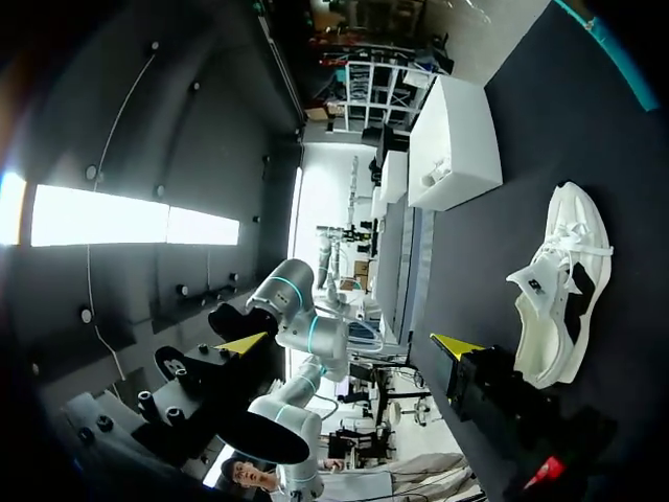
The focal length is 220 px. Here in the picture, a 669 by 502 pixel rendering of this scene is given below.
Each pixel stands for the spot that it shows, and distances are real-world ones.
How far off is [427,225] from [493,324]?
2.078ft

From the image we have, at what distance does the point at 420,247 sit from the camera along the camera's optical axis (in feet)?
3.426

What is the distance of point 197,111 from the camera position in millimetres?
2016

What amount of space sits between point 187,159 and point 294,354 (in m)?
4.678

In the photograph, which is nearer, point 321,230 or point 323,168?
point 321,230

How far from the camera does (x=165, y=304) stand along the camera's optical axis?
2.069m

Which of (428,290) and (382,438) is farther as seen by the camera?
(382,438)

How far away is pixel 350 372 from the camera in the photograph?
2076 millimetres

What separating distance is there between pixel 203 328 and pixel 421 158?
311.4cm

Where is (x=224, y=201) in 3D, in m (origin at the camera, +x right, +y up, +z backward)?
(-2.221, 0.987, -3.321)

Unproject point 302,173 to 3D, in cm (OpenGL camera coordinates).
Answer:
(-111.2, 195.9, -475.9)

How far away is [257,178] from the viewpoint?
14.361 feet

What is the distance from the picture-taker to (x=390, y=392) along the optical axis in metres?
3.922

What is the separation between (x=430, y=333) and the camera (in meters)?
0.787

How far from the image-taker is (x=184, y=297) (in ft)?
8.138

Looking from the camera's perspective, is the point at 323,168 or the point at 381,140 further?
the point at 323,168

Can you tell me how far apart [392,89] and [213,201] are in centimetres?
357.2

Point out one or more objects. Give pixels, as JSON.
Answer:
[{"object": "shoe", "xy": [559, 283]}]
